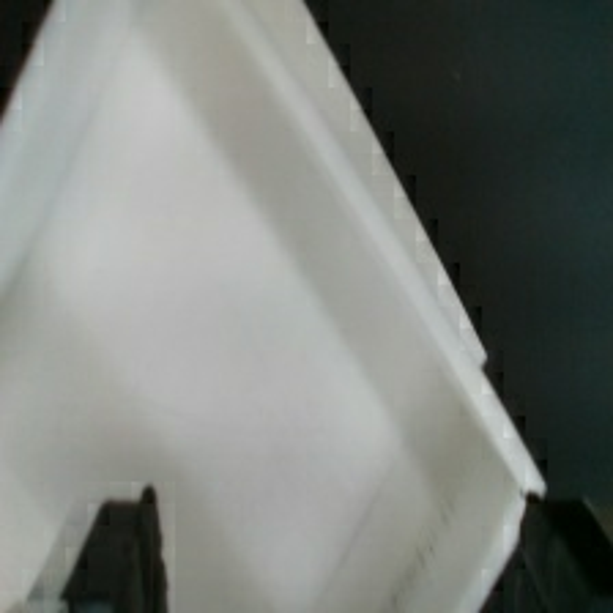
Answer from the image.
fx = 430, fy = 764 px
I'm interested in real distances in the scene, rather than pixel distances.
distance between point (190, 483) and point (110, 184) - 5.1cm.
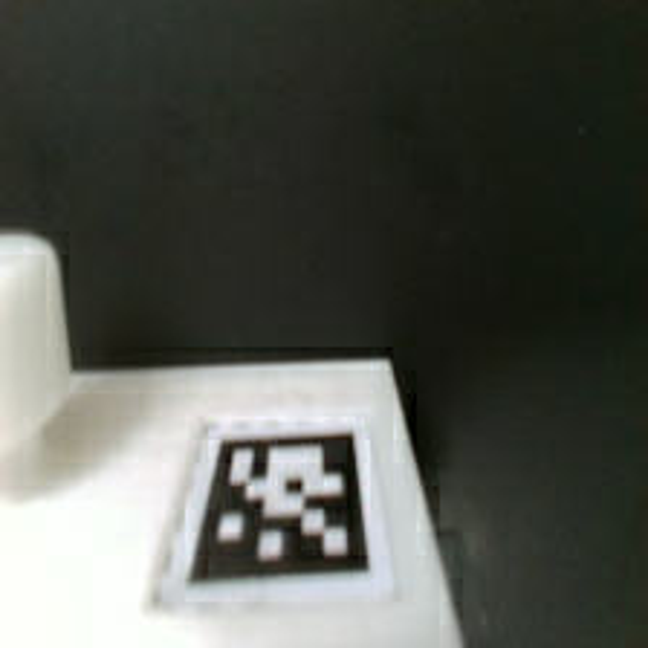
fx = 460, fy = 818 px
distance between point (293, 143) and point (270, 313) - 1.8cm.
